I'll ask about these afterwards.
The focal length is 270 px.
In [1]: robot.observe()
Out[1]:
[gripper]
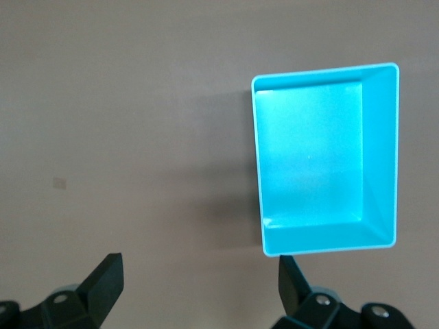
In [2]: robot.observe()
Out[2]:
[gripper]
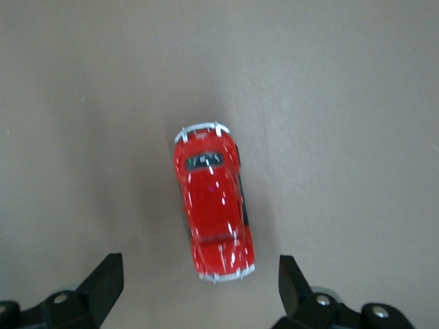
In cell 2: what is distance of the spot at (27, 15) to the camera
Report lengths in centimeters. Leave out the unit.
19.3
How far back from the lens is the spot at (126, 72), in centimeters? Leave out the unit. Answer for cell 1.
53.6
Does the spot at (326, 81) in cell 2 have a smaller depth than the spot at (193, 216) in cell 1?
yep
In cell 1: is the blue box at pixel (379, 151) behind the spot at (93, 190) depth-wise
nope
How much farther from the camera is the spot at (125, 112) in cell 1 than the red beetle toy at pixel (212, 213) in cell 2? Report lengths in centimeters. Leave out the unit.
37.4
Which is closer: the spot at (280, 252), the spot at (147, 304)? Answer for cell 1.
spot at (280, 252)
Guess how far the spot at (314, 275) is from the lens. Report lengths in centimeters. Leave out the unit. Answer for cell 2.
21.6
